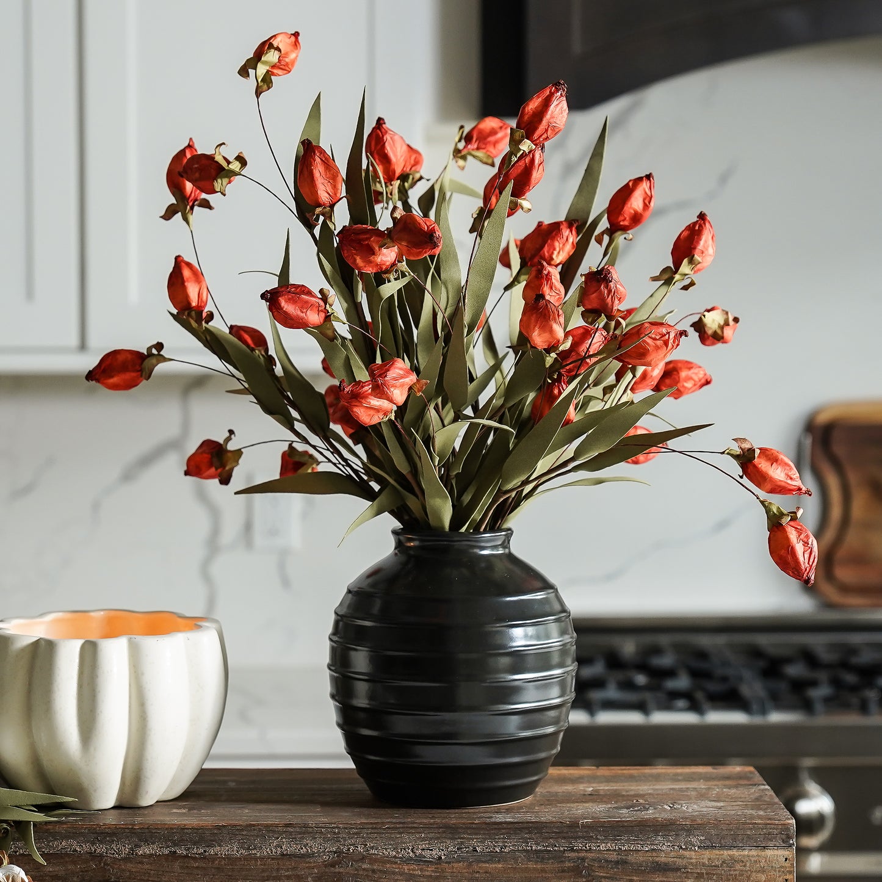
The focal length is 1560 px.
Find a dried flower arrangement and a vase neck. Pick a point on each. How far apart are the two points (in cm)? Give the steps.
Dried flower arrangement: pixel (441, 340), depth ≈ 113.6 cm
Vase neck: pixel (453, 541), depth ≈ 116.9 cm
Difference in the image plane ≈ 14.9 cm
Depth difference = 116.9 - 113.6 = 3.3 cm
Straight-line distance = √(difference in the image plane² + depth difference²) = √(14.9² + 3.3²) = 15.3 cm
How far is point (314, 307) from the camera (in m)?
1.074
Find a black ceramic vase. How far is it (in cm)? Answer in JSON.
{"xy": [453, 672], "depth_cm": 112.6}
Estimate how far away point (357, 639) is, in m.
1.153
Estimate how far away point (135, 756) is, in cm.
113.6
